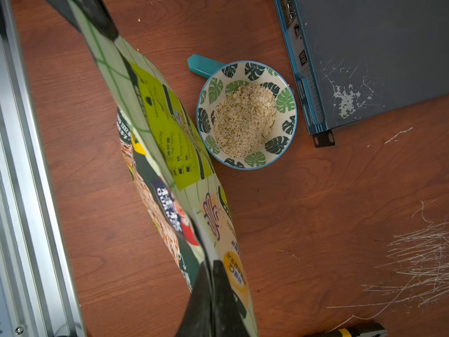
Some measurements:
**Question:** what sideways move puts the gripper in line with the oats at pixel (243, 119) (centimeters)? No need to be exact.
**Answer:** 4 cm right

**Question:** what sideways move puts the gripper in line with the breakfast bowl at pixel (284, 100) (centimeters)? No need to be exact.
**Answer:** 9 cm right

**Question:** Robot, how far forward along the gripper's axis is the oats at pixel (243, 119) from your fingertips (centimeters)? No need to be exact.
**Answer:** Approx. 21 cm

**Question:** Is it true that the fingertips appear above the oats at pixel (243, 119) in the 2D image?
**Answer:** No

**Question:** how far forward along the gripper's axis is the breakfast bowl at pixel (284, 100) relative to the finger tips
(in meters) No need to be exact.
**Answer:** Approx. 0.19 m

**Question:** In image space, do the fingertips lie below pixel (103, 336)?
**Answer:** No

